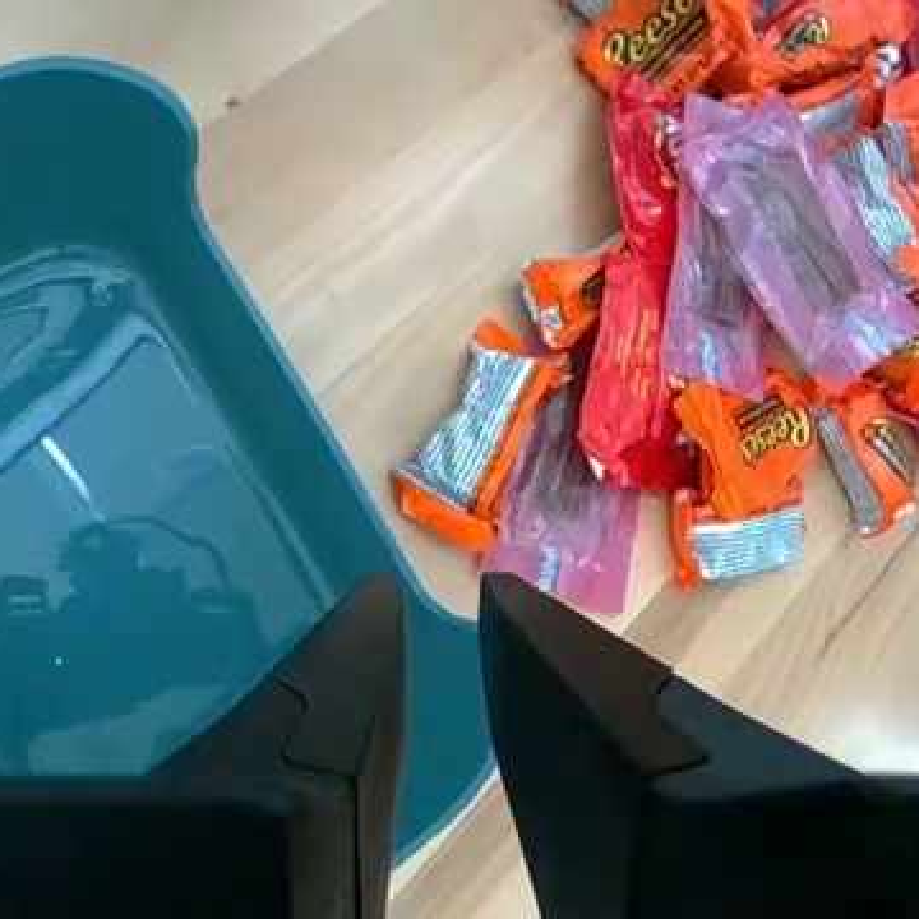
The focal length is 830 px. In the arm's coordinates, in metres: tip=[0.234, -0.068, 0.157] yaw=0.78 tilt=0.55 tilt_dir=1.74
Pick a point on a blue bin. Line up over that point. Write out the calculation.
Blue bin: pixel (24, 511)
Going straight down, the gripper lands at: (222, 574)
Offset right in the image: about -0.060 m
Offset up in the image: about 0.019 m
Image right, in the arm's axes = (cos(yaw), sin(yaw)) = (cos(0.78), sin(0.78)) = (0.711, 0.703)
Image up, in the arm's axes = (-sin(yaw), cos(yaw)) = (-0.703, 0.711)
Move = offset right * image right + offset up * image up = -0.060 * (0.711, 0.703) + 0.019 * (-0.703, 0.711) = (-0.056, -0.029) m
Target = tip + move = (0.234, -0.068) + (-0.056, -0.029) = (0.178, -0.097) m
Length of the move = sqrt((-0.056)^2 + (-0.029)^2) = 0.063 m
Already lined up (within 0.02 m)? 0.063 >= 0.02, so no
